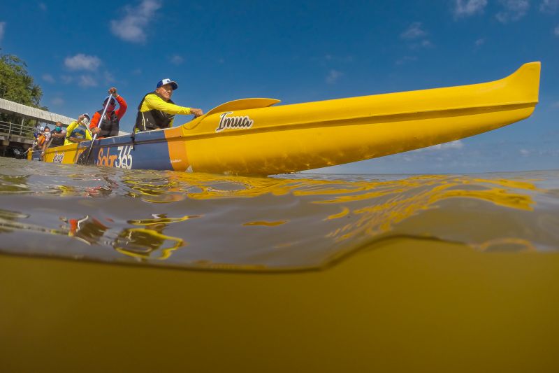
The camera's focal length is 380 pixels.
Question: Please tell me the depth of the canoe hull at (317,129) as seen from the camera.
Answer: 396.2 centimeters

